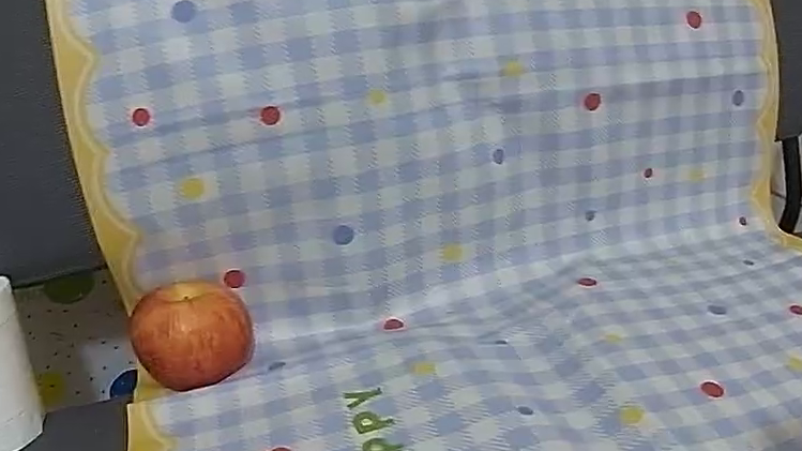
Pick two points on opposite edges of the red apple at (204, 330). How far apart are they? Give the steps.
Real size ≈ 8.0 cm
Edge pixels: (133, 349), (251, 319)
Size in pixels = √((251 − 133)² + (349 − 319)²) = 122 px
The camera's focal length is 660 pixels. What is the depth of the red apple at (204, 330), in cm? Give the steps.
Depth = focal length × real size ÷ size in pixels = 660 × 8.0 ÷ 122 = 43.3 cm
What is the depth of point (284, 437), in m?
0.381
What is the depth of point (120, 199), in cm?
41.2
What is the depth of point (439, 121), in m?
0.443
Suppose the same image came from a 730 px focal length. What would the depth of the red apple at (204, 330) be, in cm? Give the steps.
Depth = focal length × real size ÷ size in pixels = 730 × 8.0 ÷ 122 = 47.9 cm
